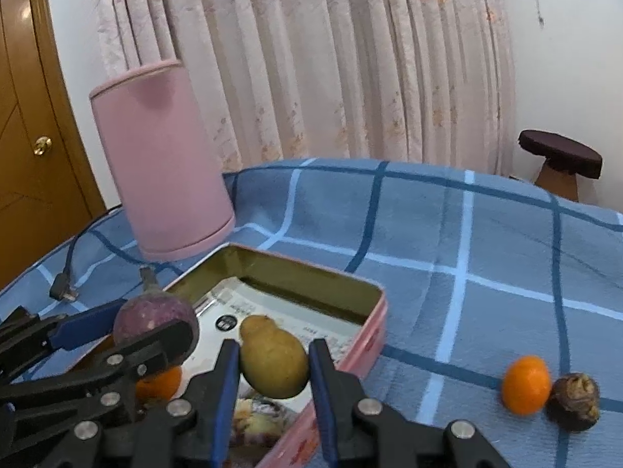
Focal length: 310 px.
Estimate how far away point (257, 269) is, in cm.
26.5
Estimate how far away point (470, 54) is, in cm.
123.9
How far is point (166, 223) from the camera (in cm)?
33.9
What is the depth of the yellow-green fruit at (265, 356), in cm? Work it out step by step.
True size ~ 2.4 cm
Edges: (240, 358), (307, 355)
Size in the image = sqrt((307 - 240)**2 + (358 - 355)**2) = 67 px
Distance from the camera = focal length * true size / size in the image = 310 * 2.4 / 67 = 11.1 cm
